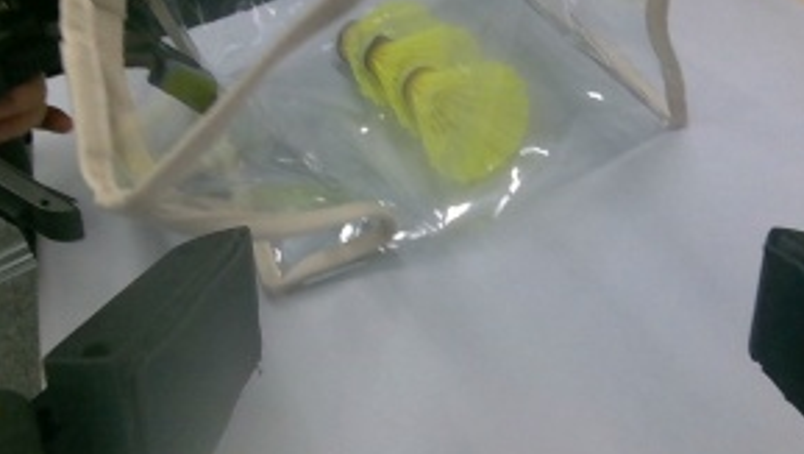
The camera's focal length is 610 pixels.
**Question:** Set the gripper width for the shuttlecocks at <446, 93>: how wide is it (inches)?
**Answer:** Approximately 2.4 in.

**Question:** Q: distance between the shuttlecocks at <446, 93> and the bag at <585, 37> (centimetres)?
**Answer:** Around 13.8 cm, point to point.

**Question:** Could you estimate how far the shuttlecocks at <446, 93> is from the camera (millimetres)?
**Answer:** The shuttlecocks at <446, 93> sits about 311 mm away.

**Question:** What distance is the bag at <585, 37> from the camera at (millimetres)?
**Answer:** The camera is 398 mm from the bag at <585, 37>.

